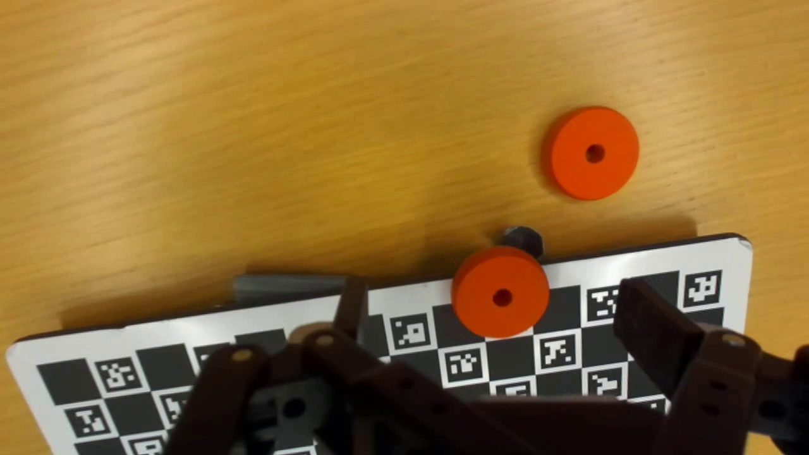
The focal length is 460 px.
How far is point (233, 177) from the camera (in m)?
0.19
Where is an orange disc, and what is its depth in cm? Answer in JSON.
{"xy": [499, 279], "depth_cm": 17.2}
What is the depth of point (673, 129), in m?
0.19
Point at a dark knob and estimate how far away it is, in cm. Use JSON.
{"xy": [524, 238], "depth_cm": 19.0}
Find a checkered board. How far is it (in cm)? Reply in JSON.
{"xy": [202, 325], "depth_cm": 18.4}
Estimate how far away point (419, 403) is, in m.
0.09
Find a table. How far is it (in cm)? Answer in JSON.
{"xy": [190, 158], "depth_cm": 18.7}
